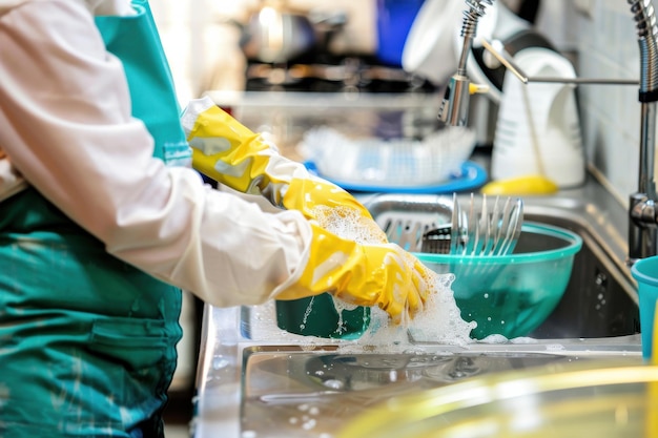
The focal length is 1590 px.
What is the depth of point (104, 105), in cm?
149.6
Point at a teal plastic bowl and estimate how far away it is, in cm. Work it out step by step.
Position in the image: (512, 280)
Endpoints: (457, 304), (581, 247)
Size in the image = √((581 - 457)² + (304 - 247)²) = 136 px
True size ≈ 15.7 cm
Distance = focal length · true size / size in the image = 1590 · 15.7 / 136 = 183.6 cm
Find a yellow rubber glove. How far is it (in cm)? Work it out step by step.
Position in the image: (262, 167)
Endpoints: (182, 121), (386, 238)
Size in the image = √((386 - 182)² + (238 - 121)²) = 235 px
True size ≈ 26.8 cm
Distance = focal length · true size / size in the image = 1590 · 26.8 / 235 = 181.3 cm
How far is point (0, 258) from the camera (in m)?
1.570
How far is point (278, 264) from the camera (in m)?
1.558
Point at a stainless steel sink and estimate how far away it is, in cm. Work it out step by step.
Position in the image: (591, 272)
Endpoints: (372, 196), (637, 299)
Size in the image = √((637 - 372)² + (299 - 196)²) = 284 px
True size ≈ 36.8 cm
Distance = focal length · true size / size in the image = 1590 · 36.8 / 284 = 206.0 cm
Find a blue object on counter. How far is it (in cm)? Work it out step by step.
Position in the image: (450, 186)
Endpoints: (311, 171), (486, 180)
Size in the image = √((486 - 311)² + (180 - 171)²) = 175 px
True size ≈ 26.2 cm
Distance = focal length · true size / size in the image = 1590 · 26.2 / 175 = 238.0 cm
